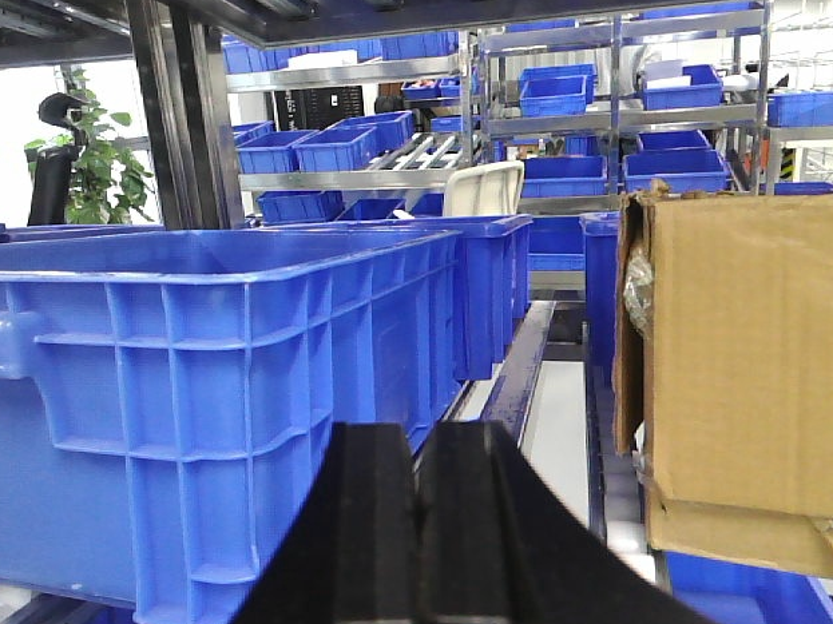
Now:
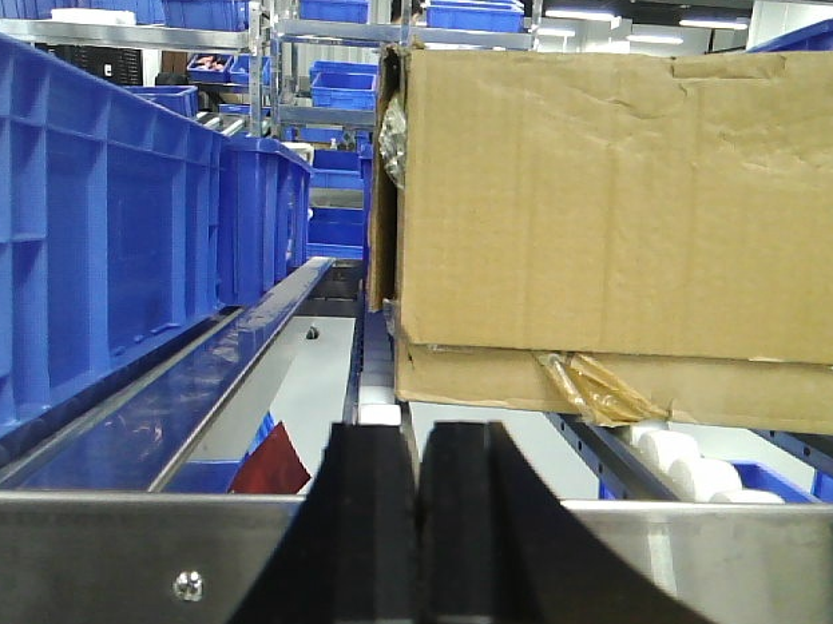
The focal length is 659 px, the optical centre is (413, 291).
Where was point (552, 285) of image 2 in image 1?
[830, 447]
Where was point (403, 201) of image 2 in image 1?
[651, 353]
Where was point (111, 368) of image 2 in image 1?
hidden
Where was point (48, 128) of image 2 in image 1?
[332, 319]
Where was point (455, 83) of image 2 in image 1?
[707, 235]
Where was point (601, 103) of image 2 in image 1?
out of view
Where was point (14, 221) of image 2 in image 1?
[311, 409]
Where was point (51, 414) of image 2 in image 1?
hidden
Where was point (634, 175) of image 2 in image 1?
out of view
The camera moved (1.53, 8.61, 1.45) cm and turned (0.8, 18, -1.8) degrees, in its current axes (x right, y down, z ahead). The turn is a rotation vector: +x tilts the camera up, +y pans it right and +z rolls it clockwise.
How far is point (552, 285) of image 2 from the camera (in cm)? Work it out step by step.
Match in image 1: (830, 447)
Lens distortion: small
With the camera's turn undone = (830, 447) rotated by (-0.8, -18, 1.8) degrees = (578, 445)
Parallax in y = 445 - 285 = 160 px
Pixels from centre = 445 - 291 = 154 px
Depth = (focal length * move down - pixels from centre * move ahead) / parallax = (659 * 8.61 - 154 * 1.45) / 160 = (5673.99 - 223.3) / 160 = 5450.69 / 160 = 34.1 cm
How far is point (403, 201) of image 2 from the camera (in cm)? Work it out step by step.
Match in image 1: (651, 353)
Lens distortion: small
With the camera's turn undone = (651, 353) rotated by (-0.8, -18, 1.8) degrees = (433, 362)
Parallax in y = 362 - 201 = 161 px
Pixels from centre = 362 - 291 = 71 px
Depth = (focal length * move down - pixels from centre * move ahead) / parallax = (659 * 8.61 - 71 * 1.45) / 161 = (5673.99 - 102.95) / 161 = 5571.04 / 161 = 34.6 cm
